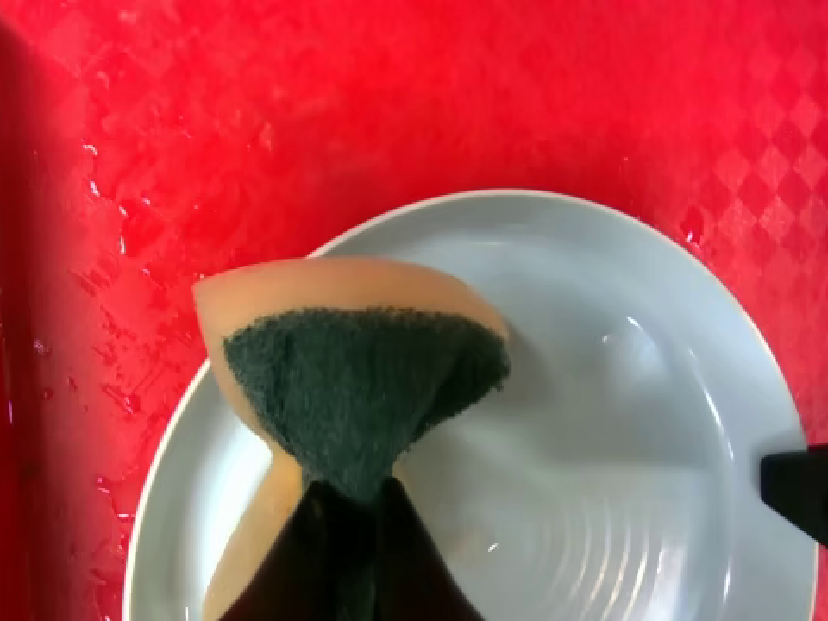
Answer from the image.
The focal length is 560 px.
Along the approach axis only, how far from the fingertips to the plate at (616, 464)? No need to be exact. Reply in plain English.
Answer: Still 0.06m.
Give me the side offset to the plate at (616, 464), measured from the fingertips. No need to be exact. Reply in plain English.
Answer: I'd say 0.08m to the right.
